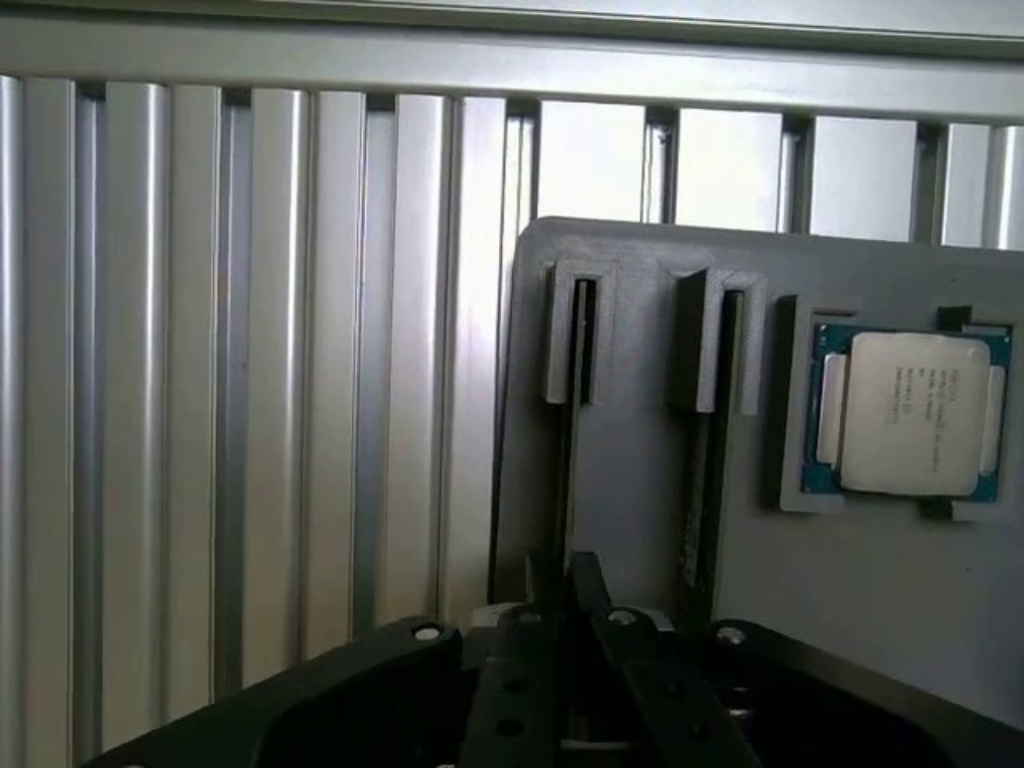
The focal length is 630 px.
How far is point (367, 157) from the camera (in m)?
0.180
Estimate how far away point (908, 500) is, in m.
0.178
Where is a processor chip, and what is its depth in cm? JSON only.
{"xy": [916, 384], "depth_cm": 16.2}
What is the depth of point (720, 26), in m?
0.177
